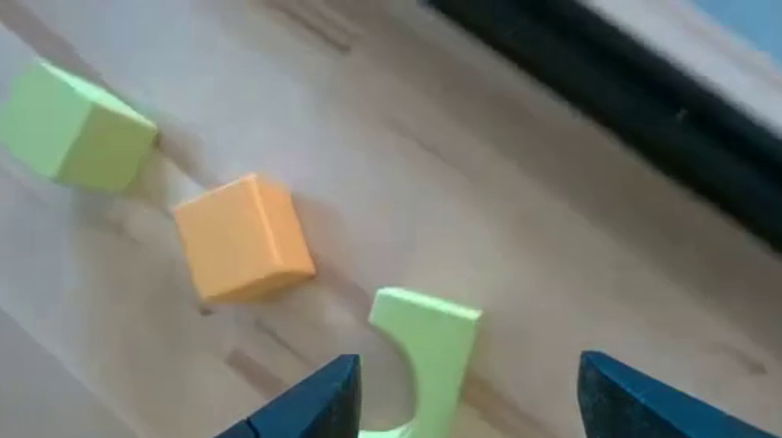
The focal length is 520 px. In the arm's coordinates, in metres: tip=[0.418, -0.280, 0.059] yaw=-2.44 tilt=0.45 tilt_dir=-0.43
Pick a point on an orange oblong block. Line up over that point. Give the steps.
Orange oblong block: pixel (238, 223)
Going straight down, the gripper lands at: (495, 349)
Gap right in the picture ≈ -0.072 m
Gap up in the picture ≈ 0.039 m
Picture right, in the arm's axes = (cos(yaw), sin(yaw)) = (cos(-2.44), sin(-2.44)) = (-0.764, -0.645)
Picture up, in the arm's axes = (-sin(yaw), cos(yaw)) = (0.645, -0.764)
Move = gap right · picture right + gap up · picture up = -0.072 · (-0.764, -0.645) + 0.039 · (0.645, -0.764) = (0.080, 0.017) m
Goal = tip + move = (0.418, -0.280) + (0.080, 0.017) = (0.498, -0.263) m
Length of the move = √(0.080² + 0.017²) = 0.082 m
Lined up before the move (within 0.02 m)? 0.082 ≥ 0.02, so no
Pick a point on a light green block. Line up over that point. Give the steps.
Light green block: pixel (428, 323)
Going straight down, the gripper lands at: (495, 349)
Gap right in the picture ≈ -0.016 m
Gap up in the picture ≈ 0.011 m
Picture right, in the arm's axes = (cos(yaw), sin(yaw)) = (cos(-2.44), sin(-2.44)) = (-0.764, -0.645)
Picture up, in the arm's axes = (-sin(yaw), cos(yaw)) = (0.645, -0.764)
Move = gap right · picture right + gap up · picture up = -0.016 · (-0.764, -0.645) + 0.011 · (0.645, -0.764) = (0.019, 0.002) m
Goal = tip + move = (0.418, -0.280) + (0.019, 0.002) = (0.437, -0.278) m
Length of the move = √(0.019² + 0.002²) = 0.019 m
Lined up before the move (within 0.02 m)? 0.019 < 0.02, so yes
